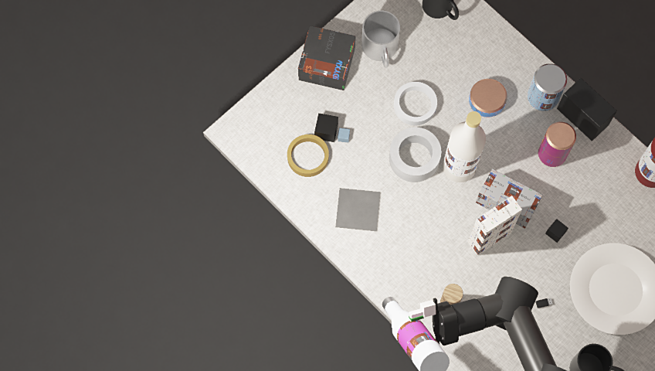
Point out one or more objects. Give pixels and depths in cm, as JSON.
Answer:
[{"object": "bottle", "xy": [464, 149], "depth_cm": 272.4}, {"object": "cylinder", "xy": [452, 294], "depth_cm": 274.1}]

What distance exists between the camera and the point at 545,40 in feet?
12.549

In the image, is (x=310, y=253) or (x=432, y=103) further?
(x=310, y=253)

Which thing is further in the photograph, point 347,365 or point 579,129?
point 347,365

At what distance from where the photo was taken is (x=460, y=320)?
2.492 metres

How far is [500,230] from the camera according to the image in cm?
275.9

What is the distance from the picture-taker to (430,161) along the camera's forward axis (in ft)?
9.433

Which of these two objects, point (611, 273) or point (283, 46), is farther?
point (283, 46)

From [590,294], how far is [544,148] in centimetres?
33.6

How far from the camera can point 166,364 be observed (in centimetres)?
351.7

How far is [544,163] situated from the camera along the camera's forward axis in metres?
2.914

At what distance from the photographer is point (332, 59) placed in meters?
2.927

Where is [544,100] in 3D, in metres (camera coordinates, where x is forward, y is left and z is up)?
(2.905, -0.489, 0.191)

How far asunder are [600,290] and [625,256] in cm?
9.4

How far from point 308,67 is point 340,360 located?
3.152ft

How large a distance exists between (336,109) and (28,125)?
117.6cm

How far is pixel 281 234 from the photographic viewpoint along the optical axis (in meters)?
3.634

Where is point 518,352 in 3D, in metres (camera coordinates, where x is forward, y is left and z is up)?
(2.479, -0.368, -0.322)
